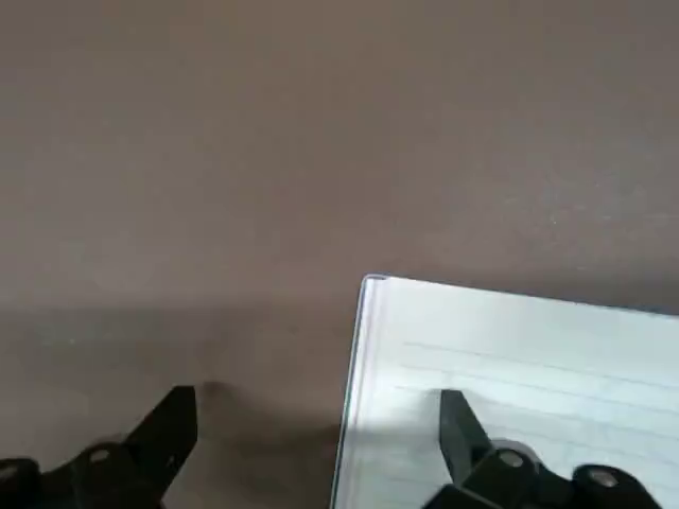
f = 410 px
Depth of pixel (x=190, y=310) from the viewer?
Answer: 16 centimeters from the camera.
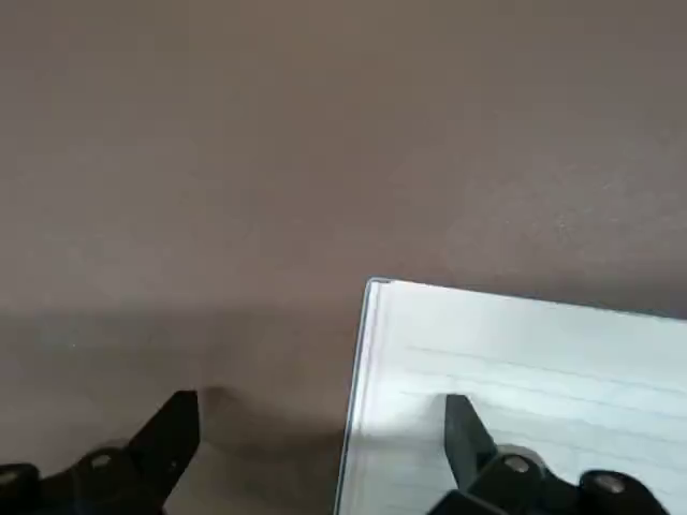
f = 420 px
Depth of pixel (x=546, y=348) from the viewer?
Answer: 14 centimeters from the camera.
